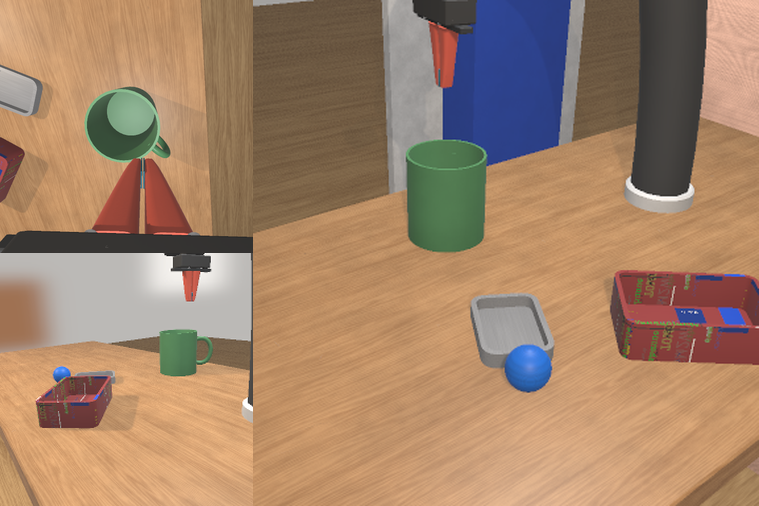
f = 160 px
Reaching the tray located at x=9, y=89 means the fingers travel twenty-three centimetres left, five centimetres up and seventeen centimetres forward.
